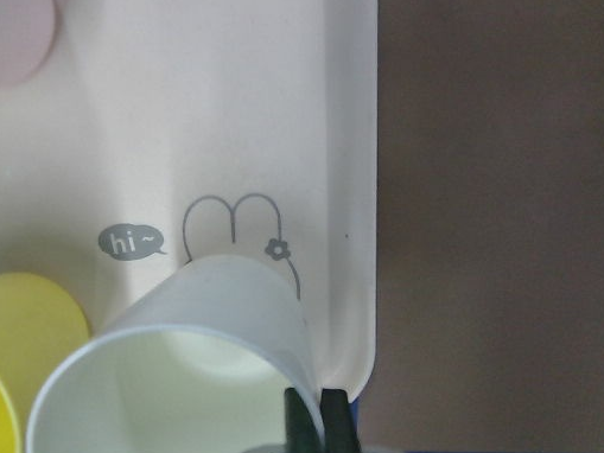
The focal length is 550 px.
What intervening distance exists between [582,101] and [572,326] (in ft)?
0.314

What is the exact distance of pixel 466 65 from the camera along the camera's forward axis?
22.1cm

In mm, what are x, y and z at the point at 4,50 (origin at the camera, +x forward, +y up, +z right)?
(174, 57, -96)

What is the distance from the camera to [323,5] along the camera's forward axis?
0.214 meters

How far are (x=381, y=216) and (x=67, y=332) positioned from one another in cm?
13.6

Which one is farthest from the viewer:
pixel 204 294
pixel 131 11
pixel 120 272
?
pixel 120 272

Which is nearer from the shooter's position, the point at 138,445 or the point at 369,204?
the point at 138,445

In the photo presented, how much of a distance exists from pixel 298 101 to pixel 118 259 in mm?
102

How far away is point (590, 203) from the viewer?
0.232 metres

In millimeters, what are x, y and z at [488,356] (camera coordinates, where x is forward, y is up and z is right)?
(246, -57, 82)

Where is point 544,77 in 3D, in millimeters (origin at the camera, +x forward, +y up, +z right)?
(222, 59, 96)

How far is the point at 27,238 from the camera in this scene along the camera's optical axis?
0.764 feet

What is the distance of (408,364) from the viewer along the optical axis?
9.72 inches

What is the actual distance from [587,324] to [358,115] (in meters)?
0.135

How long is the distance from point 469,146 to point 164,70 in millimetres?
127

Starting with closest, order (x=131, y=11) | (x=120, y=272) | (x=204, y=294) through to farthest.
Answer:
1. (x=204, y=294)
2. (x=131, y=11)
3. (x=120, y=272)

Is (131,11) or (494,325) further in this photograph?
(494,325)

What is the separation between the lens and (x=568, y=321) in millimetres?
243

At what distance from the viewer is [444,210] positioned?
0.233 meters

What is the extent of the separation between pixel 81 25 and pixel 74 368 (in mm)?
139

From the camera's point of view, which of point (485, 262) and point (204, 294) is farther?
point (485, 262)

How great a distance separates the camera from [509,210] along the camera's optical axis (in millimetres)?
233

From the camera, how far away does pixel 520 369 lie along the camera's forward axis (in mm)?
247
